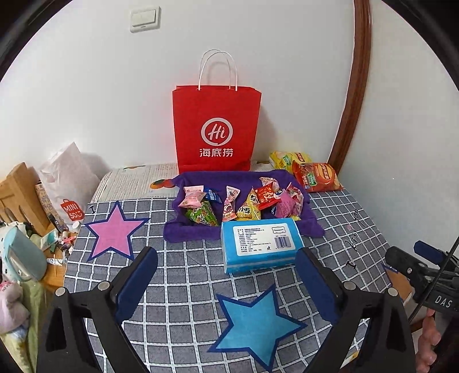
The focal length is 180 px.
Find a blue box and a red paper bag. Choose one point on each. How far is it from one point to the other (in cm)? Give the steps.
Blue box: at (268, 242), depth ≈ 31.2 cm
Red paper bag: at (215, 119), depth ≈ 41.9 cm
Difference in the image plane ≈ 30.2 cm
Depth difference = 41.9 − 31.2 = 10.7 cm
Straight-line distance = √(difference in the image plane² + depth difference²) = √(30.2² + 10.7²) = 32.0 cm
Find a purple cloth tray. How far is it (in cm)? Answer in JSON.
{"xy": [179, 229], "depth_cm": 34.9}
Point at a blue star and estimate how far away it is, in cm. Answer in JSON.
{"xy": [257, 326], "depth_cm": 23.7}
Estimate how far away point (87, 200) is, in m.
0.460
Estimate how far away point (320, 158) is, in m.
0.731
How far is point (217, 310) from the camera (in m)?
0.260
